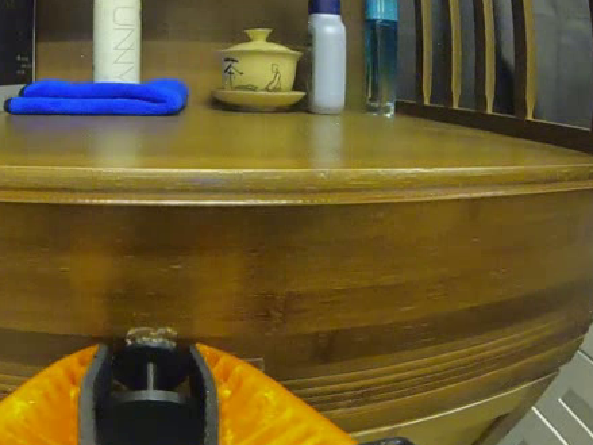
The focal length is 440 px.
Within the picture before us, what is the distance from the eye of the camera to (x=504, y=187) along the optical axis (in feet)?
0.611

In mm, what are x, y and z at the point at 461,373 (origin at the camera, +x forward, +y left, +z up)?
(215, -96, -93)

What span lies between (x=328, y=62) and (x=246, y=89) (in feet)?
0.270

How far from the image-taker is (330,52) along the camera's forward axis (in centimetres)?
37.3

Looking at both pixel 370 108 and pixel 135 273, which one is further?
pixel 370 108

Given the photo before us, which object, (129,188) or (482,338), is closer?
(129,188)

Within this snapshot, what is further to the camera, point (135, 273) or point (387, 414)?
point (387, 414)

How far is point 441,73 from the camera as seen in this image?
1.283 ft

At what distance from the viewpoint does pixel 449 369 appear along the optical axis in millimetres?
211

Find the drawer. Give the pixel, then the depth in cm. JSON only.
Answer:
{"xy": [149, 298], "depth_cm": 15.1}

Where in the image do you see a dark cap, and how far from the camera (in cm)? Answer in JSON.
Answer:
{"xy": [327, 3], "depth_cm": 35.8}

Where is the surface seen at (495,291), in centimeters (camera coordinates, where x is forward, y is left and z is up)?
(20.2, -10.1, -4.1)

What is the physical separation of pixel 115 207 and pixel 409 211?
10.9 cm

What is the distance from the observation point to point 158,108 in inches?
12.04

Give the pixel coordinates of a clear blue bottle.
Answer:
(380,50)

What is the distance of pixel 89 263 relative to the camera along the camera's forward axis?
0.141 meters

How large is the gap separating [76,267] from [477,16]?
354 millimetres

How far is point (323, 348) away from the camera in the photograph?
0.589 feet

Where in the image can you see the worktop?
(218, 154)

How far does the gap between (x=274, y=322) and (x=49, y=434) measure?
97 millimetres

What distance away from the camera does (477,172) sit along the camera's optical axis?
184 mm
